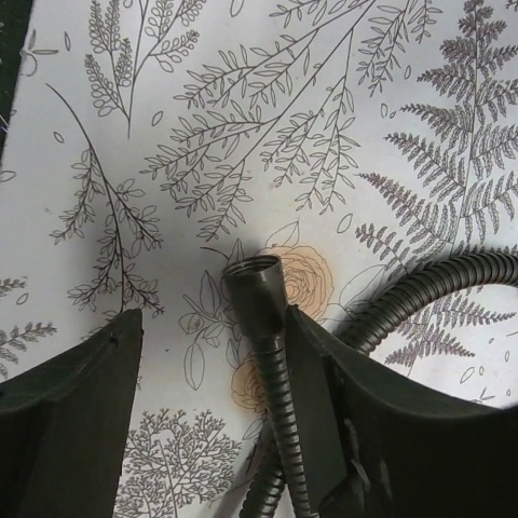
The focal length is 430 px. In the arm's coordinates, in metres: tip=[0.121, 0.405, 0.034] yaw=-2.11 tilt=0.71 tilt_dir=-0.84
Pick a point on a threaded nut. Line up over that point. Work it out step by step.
Threaded nut: pixel (255, 283)
Where the gripper would land: (202, 303)
Error right in the picture ≈ 0.015 m
Error up in the picture ≈ 0.012 m
Picture right, in the arm's axes = (cos(yaw), sin(yaw)) = (cos(-2.11), sin(-2.11)) = (-0.513, -0.858)
Picture up, in the arm's axes = (-sin(yaw), cos(yaw)) = (0.858, -0.513)
Move = error right × picture right + error up × picture up = 0.015 × (-0.513, -0.858) + 0.012 × (0.858, -0.513) = (0.003, -0.019) m
New position = tip + move = (0.121, 0.405) + (0.003, -0.019) = (0.124, 0.386) m
Length of the move = √(0.003² + (-0.019)²) = 0.019 m
Already lined up (within 0.02 m)? 0.019 < 0.02, so yes
